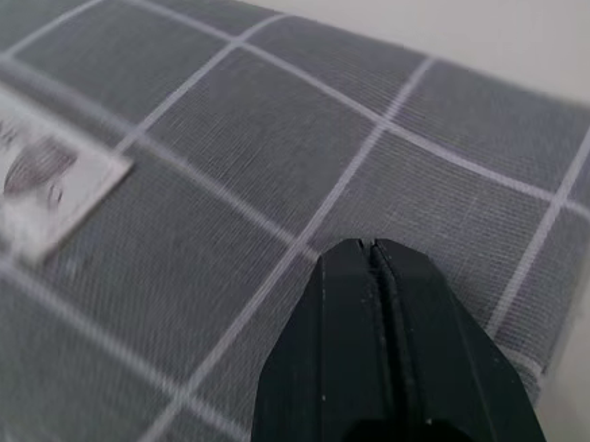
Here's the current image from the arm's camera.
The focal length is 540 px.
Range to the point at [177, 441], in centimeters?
8.1 centimeters from the camera.
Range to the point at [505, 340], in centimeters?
8.8 centimeters from the camera.
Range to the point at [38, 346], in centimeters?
8.9 centimeters from the camera.
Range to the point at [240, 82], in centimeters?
12.2 centimeters from the camera.
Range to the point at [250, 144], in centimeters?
11.4 centimeters from the camera.
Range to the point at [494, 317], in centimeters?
9.0 centimeters from the camera.
